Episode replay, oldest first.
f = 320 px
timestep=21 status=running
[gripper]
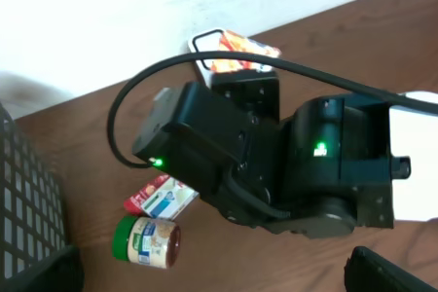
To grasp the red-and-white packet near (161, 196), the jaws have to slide left.
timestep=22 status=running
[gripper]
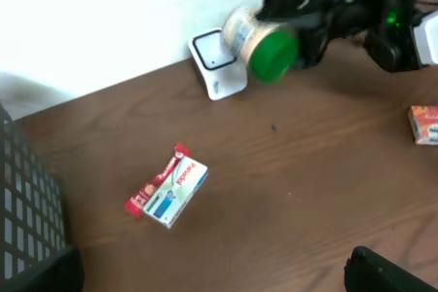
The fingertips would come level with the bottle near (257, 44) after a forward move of 13 inches.
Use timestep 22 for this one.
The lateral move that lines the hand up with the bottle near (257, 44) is 2 inches to the right.
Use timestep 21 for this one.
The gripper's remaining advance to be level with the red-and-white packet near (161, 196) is 15 inches.
